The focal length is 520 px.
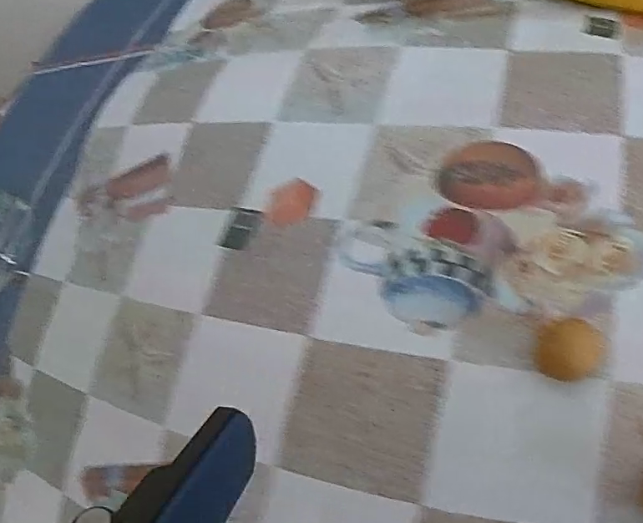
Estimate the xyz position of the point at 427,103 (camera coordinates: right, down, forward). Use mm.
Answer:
(57, -89, 273)

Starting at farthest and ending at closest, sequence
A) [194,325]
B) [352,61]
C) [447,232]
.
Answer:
[352,61] > [194,325] > [447,232]

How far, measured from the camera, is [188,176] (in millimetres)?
320

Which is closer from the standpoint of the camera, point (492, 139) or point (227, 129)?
point (492, 139)

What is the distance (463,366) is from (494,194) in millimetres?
85

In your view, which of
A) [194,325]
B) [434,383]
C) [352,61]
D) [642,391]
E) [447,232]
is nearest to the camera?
[642,391]

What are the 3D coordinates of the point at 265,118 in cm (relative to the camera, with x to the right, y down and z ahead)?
(-3.8, -8.9, 31.5)

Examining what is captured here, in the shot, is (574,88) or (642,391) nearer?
(642,391)

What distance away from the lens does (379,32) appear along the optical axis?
31.5 centimetres

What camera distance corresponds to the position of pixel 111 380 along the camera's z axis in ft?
0.90

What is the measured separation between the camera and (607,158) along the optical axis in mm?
217

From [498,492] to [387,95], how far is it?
0.718 feet

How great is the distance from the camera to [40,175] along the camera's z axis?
1.358 ft

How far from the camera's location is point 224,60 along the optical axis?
1.182ft

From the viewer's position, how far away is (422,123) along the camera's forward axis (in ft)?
0.88

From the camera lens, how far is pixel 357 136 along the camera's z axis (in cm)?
28.1

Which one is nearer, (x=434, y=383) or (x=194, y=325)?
(x=434, y=383)

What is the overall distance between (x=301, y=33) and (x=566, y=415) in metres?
0.30

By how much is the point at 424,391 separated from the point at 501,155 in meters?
0.12

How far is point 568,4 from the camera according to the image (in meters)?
0.28

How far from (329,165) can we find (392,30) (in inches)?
4.37

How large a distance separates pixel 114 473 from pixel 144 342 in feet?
0.24

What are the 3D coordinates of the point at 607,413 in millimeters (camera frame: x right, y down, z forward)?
(109, 61, 171)
